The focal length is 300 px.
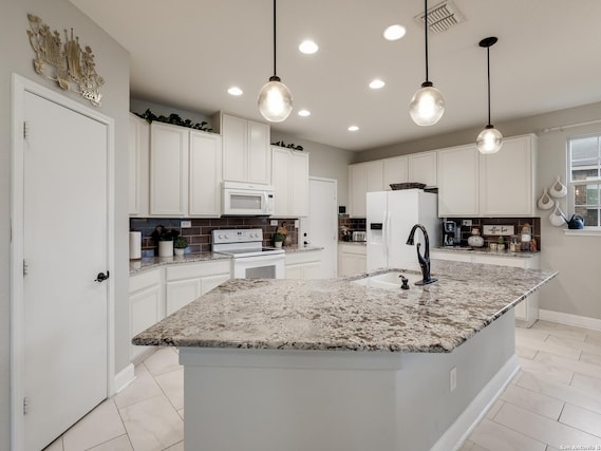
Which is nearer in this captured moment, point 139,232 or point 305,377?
point 305,377

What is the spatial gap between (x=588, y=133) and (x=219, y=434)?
474 cm

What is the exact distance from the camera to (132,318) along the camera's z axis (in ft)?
8.67

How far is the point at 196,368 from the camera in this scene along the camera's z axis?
1.20 metres

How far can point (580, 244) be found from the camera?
3524 millimetres

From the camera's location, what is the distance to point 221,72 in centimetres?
285

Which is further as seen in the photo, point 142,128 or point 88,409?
point 142,128

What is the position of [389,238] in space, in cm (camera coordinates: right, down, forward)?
(136, 19, 458)

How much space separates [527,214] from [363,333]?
371 centimetres

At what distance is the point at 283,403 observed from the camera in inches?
46.5

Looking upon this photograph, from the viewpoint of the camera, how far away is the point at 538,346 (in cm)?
300

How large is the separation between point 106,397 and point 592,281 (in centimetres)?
502

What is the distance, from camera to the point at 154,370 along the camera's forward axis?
8.86 feet

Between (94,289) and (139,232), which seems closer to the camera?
(94,289)

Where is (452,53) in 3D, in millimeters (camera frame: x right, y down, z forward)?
(1242, -1402, 2433)

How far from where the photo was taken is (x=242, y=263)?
3584 mm

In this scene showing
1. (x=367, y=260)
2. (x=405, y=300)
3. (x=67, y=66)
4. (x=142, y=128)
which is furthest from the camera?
(x=367, y=260)

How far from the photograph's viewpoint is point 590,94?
318 cm

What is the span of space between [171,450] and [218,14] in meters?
2.71

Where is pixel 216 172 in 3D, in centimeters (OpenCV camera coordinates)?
(-102, -64, 376)

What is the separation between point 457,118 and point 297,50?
2.65 meters

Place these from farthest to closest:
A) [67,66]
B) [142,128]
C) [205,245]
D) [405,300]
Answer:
1. [205,245]
2. [142,128]
3. [67,66]
4. [405,300]

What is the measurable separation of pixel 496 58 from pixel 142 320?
3.81 m
